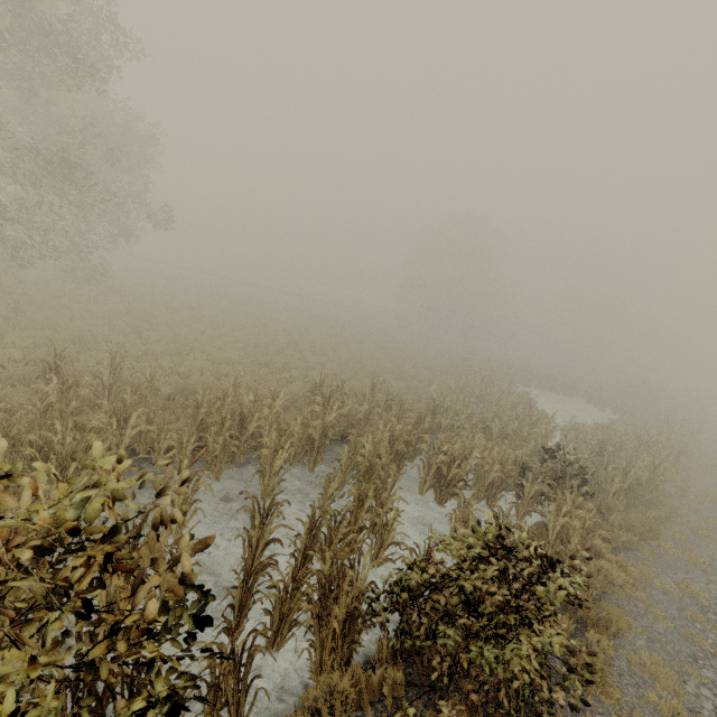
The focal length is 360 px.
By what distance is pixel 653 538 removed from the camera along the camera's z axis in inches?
430

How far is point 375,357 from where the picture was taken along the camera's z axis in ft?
82.1

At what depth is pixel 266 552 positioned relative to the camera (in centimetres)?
674

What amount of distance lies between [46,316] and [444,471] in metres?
16.7

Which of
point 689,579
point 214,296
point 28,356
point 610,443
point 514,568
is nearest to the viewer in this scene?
point 514,568

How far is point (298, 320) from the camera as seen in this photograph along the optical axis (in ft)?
109

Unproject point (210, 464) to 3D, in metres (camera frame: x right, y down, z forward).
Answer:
(-3.34, 2.38, 8.06)

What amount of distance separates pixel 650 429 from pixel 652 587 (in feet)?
61.1

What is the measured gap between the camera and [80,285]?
21250mm

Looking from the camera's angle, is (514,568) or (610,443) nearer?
(514,568)

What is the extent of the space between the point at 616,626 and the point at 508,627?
3889mm

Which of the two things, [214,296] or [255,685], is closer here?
[255,685]

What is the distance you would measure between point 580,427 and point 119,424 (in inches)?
923

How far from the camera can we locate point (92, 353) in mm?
11742

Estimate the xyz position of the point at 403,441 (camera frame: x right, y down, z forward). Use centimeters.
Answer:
(130, 240, 1030)

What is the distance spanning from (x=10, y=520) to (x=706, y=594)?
13.3 metres

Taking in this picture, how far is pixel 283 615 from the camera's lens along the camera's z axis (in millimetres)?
4855

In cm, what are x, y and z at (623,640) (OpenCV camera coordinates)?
(493, 524, 666)

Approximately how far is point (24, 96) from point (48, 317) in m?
9.55

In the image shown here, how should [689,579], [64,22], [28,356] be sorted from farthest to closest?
[64,22] > [28,356] > [689,579]

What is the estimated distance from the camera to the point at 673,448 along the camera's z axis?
18984 millimetres
